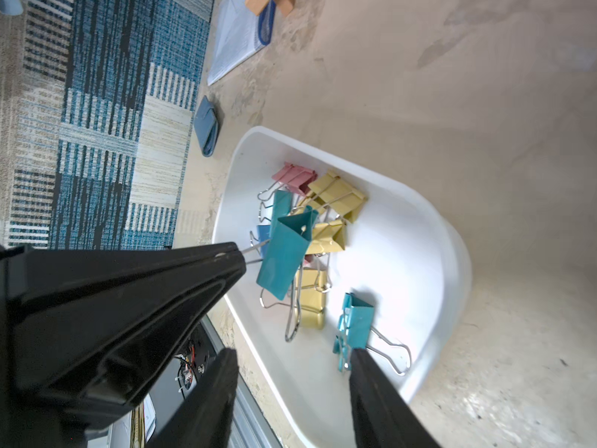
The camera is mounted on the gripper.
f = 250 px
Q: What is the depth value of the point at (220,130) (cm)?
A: Roughly 48.2 cm from the viewpoint.
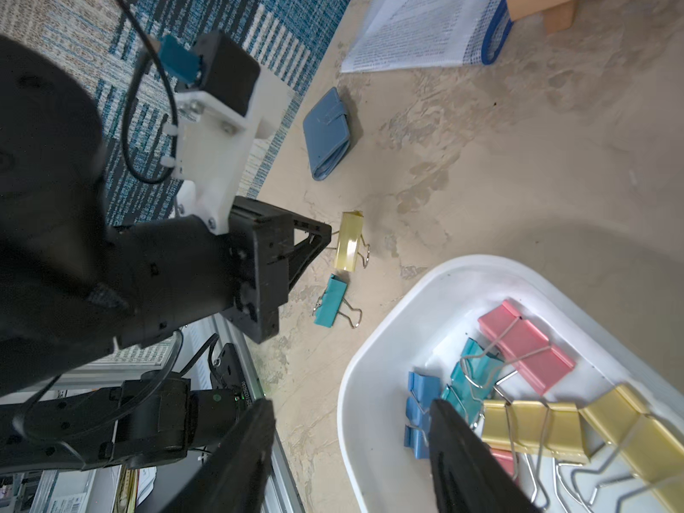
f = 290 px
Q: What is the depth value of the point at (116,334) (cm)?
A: Roughly 11.9 cm from the viewpoint.
